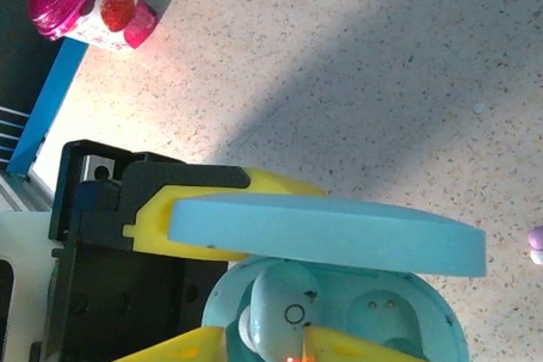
Would the part of the charging case at pixel <399, 316> be in the half of this photo touching the neighbouring image if the neighbour went on the right?
Answer: yes
To blur out the part of the charging case at pixel <399, 316> for privacy, which half of the image can stay sharp, left or right?
Answer: left
